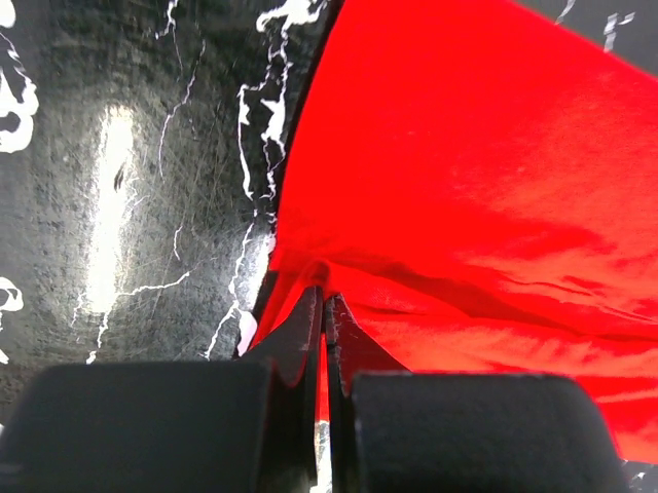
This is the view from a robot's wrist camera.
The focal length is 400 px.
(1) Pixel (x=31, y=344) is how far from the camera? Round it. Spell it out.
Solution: Seven inches
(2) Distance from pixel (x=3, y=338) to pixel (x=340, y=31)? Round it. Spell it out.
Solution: Seven inches
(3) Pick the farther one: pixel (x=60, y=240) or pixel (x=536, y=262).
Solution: Pixel (x=536, y=262)
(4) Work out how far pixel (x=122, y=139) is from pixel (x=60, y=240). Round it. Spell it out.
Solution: Two inches
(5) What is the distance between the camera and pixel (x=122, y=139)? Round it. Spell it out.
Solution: Six inches
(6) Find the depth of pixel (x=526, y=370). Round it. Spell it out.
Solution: Nine inches
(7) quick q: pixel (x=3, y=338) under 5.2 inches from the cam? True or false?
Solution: False
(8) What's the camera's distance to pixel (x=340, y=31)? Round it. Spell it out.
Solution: Six inches
